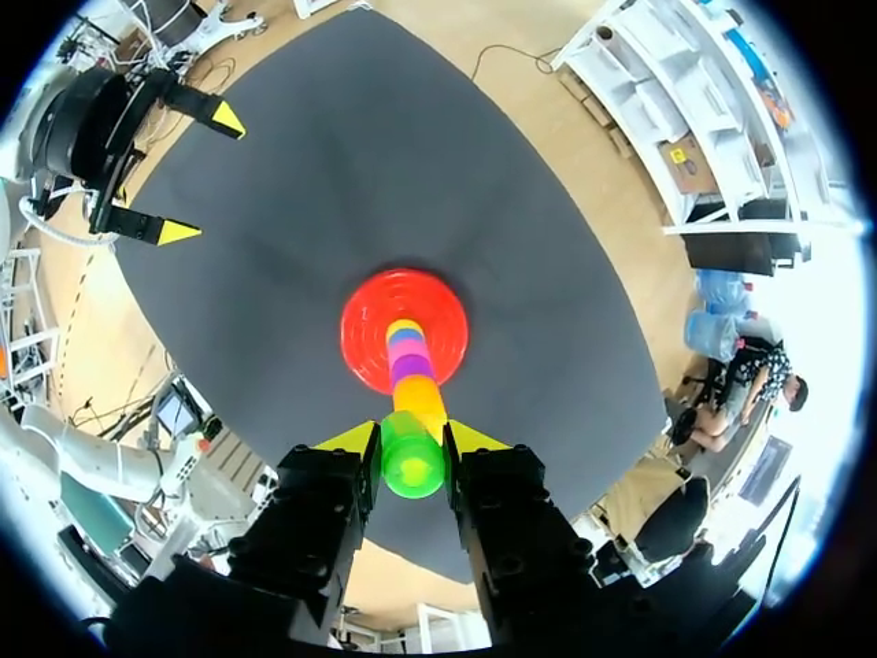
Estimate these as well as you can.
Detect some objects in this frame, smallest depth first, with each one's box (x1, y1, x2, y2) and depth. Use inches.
- colorful stacked cup tower: [381, 319, 447, 499]; 3.8 in
- red plate: [340, 269, 469, 395]; 14.5 in
- cardboard box: [582, 96, 613, 127]; 38.5 in
- cardboard box: [608, 127, 634, 159]; 39.5 in

